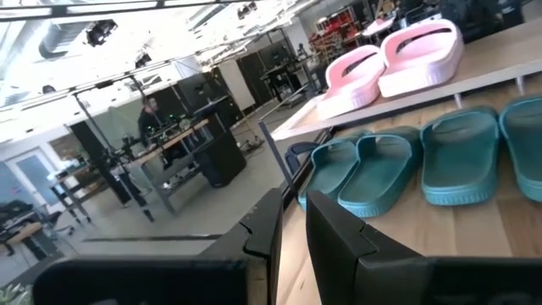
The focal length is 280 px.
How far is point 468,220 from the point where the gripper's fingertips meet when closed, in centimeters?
29.0

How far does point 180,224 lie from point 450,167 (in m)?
3.124

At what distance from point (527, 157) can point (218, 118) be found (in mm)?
3939

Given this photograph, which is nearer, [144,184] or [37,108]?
[144,184]

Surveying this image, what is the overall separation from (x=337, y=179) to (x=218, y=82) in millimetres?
4564

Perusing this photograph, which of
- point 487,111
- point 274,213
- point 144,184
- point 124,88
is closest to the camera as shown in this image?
point 274,213

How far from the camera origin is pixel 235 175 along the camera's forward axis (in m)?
3.802

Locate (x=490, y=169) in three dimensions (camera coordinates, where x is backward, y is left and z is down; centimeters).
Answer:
(-32.5, -26.1, 1.7)

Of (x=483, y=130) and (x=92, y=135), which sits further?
(x=92, y=135)

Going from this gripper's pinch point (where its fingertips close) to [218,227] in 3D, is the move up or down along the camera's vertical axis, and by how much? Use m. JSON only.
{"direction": "down", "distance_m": 0.678}

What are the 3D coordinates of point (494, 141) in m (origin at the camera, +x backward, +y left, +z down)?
(-0.364, -0.298, -0.018)

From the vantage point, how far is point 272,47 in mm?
5147

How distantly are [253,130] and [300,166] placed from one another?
4564mm

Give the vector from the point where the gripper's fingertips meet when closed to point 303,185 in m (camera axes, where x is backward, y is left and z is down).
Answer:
(-0.448, -0.052, 0.042)

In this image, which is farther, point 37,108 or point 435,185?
point 37,108

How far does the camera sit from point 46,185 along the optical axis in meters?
4.157

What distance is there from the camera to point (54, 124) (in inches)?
165.06

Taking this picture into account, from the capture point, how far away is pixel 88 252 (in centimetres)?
369.7

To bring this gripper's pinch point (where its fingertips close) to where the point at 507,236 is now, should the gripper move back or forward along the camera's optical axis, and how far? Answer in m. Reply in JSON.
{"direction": "forward", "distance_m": 0.156}

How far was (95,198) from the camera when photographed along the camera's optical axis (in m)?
4.589

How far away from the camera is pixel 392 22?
1.847 meters

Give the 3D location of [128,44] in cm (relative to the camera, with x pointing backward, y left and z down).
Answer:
(-452.6, 241.0, -184.2)

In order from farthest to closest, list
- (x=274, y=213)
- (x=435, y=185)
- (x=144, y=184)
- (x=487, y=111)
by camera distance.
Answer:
1. (x=144, y=184)
2. (x=487, y=111)
3. (x=435, y=185)
4. (x=274, y=213)

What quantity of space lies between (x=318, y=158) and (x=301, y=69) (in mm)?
4958

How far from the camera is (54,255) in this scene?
223.6 centimetres

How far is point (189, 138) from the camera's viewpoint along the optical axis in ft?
12.301

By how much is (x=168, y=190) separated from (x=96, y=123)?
51.34 inches
